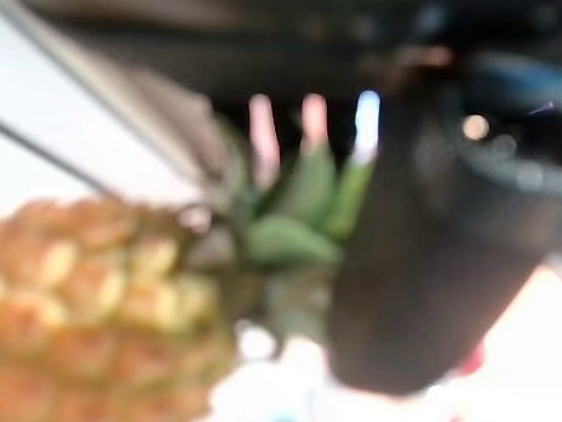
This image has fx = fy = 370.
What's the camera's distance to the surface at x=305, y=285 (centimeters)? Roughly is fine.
It's about 9 cm away.
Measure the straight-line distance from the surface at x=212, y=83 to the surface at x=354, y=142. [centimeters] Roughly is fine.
Roughly 4 cm in a straight line.
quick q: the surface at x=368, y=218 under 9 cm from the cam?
Yes.
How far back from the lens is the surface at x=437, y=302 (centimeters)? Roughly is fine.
It's roughly 6 cm from the lens.
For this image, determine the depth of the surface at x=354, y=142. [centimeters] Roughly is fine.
10 cm, roughly.
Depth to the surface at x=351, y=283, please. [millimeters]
It's roughly 72 mm from the lens.
